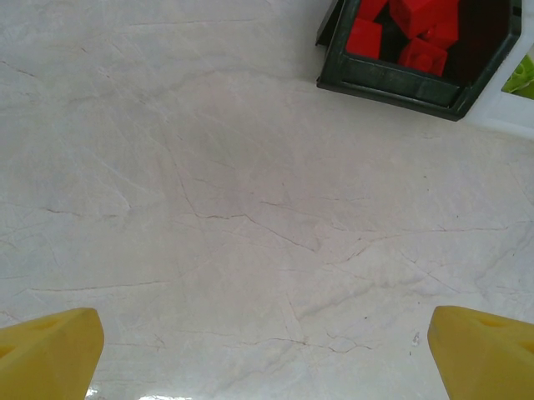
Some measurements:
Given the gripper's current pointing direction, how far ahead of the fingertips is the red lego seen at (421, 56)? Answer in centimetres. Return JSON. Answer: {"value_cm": 22.2}
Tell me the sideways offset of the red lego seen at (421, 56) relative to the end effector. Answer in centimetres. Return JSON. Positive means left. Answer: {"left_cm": -13.0}
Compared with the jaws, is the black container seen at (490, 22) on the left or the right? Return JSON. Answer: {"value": "right"}
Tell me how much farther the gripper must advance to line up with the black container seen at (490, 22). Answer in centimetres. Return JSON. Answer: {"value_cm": 19.8}
